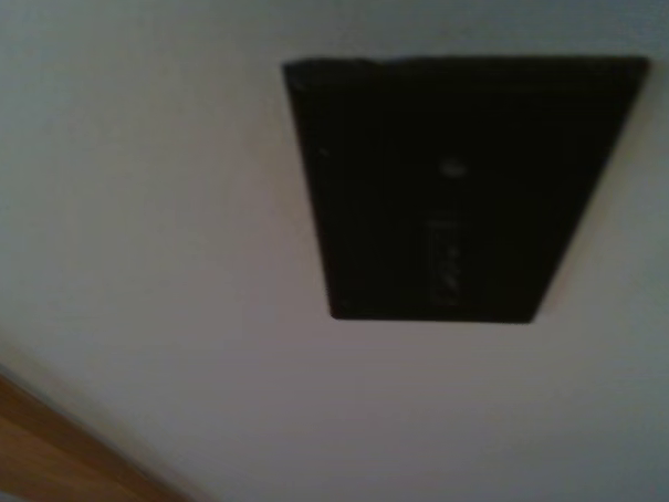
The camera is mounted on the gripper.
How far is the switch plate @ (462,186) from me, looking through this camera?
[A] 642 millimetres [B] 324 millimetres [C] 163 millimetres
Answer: C
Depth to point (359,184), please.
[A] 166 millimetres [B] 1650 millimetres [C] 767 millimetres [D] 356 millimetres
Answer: A
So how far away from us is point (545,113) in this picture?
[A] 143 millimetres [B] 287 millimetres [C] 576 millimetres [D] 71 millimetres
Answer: A
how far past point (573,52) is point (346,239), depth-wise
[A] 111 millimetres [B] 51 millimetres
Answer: B
